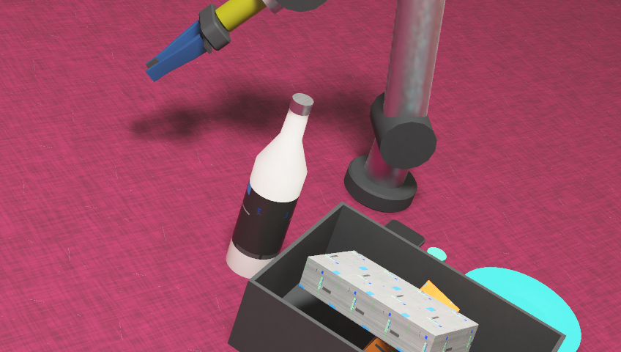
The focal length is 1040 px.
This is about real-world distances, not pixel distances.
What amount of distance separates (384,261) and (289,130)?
27.3 centimetres

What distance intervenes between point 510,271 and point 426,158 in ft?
0.77

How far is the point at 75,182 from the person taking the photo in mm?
1628

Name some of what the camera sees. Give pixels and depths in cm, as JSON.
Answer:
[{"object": "bottle", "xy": [271, 194], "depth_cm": 147.2}]

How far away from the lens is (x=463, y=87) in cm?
224.8

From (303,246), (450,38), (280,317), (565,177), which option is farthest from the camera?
(450,38)

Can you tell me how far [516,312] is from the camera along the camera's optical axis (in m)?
1.49

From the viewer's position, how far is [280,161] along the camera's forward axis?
1453 millimetres

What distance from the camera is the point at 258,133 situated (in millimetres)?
1883

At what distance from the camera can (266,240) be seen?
1520mm

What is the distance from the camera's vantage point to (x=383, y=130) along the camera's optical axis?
1.72 meters

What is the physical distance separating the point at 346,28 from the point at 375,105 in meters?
0.58

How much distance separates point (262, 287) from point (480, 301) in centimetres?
34.1

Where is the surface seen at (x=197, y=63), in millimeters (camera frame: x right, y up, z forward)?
(-219, 217, 2019)

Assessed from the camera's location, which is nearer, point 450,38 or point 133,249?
point 133,249

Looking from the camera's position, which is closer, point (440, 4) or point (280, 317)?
point (280, 317)

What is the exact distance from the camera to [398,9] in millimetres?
1617

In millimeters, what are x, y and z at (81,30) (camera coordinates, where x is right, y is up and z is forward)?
(-438, 278, 1998)
